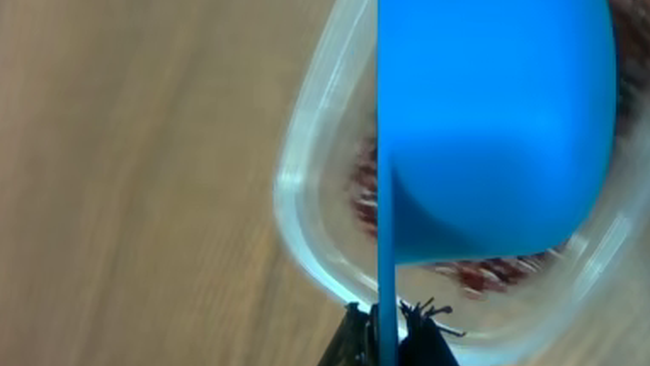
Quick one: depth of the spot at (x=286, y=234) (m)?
0.213 m
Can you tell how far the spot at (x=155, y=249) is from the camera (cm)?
35.0 cm
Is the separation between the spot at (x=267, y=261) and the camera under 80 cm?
yes
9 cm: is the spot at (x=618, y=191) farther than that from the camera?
yes
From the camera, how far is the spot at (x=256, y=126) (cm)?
30.1 cm
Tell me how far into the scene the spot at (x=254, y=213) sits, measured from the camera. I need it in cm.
31.1 cm
